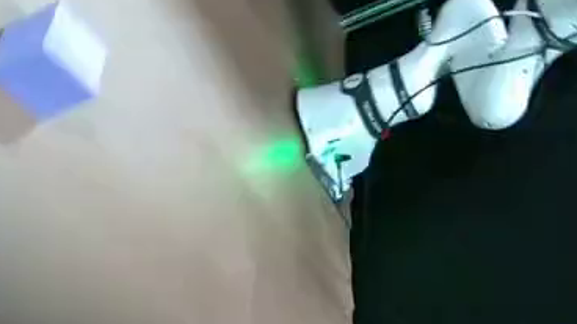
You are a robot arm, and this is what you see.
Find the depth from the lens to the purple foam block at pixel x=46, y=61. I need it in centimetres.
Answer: In this image, the depth of the purple foam block at pixel x=46, y=61 is roughly 45.6 cm.
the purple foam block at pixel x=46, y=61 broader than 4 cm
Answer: Yes.
